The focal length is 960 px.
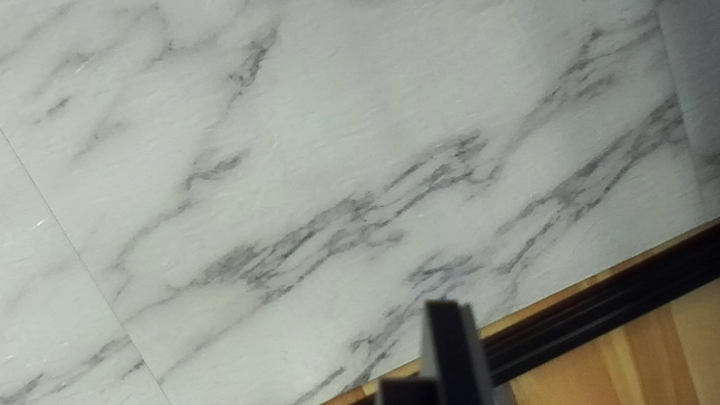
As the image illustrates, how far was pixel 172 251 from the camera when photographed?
0.475 meters

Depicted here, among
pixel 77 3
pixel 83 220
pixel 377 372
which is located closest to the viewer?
pixel 77 3

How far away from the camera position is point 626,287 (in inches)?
21.04

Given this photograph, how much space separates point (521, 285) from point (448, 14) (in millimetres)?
152

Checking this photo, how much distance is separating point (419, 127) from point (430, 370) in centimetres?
35.2

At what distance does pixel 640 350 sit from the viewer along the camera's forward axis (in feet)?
1.845

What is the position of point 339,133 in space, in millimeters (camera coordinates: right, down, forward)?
(-10, -33, 473)

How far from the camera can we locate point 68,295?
47.0 centimetres

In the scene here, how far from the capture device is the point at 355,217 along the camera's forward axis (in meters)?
0.489

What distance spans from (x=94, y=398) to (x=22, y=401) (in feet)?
0.120

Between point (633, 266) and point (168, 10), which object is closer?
point (168, 10)

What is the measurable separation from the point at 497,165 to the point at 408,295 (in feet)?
0.270

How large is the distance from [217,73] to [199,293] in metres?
0.112

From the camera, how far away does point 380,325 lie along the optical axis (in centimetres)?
51.3

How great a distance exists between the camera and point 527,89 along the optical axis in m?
0.487

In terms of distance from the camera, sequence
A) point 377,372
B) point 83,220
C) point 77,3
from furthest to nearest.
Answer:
point 377,372, point 83,220, point 77,3

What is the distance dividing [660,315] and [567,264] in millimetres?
76

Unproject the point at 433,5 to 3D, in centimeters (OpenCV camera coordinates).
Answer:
(3.4, -9.0, 46.3)

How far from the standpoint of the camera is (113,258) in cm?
46.9

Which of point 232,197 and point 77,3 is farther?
point 232,197

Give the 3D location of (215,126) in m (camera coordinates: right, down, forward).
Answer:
(-0.068, -0.035, 0.459)

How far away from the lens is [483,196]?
0.501 meters

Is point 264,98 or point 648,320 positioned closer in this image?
point 264,98
